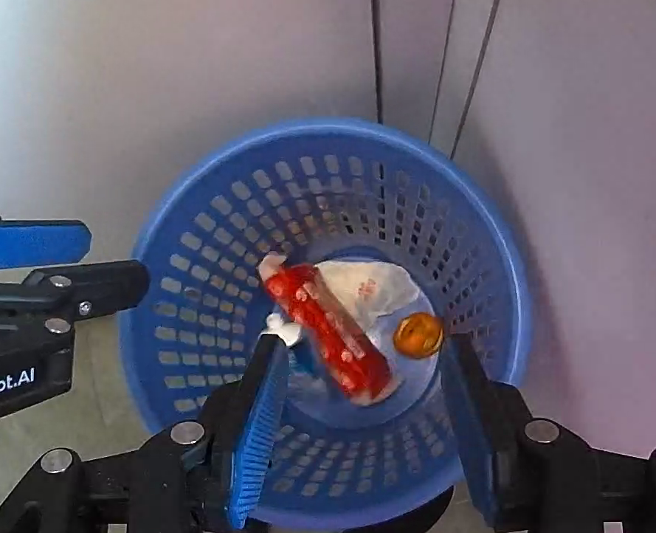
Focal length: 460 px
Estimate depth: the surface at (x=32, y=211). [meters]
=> 0.350 m
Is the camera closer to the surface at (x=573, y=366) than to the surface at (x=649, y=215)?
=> no
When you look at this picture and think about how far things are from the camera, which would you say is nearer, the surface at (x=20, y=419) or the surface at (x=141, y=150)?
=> the surface at (x=141, y=150)
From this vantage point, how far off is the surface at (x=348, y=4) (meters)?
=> 0.229 m
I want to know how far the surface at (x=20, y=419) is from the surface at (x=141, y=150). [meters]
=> 0.841 m
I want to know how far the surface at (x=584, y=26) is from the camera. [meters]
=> 0.125 m
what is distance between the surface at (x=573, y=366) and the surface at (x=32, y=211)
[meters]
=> 0.438 m
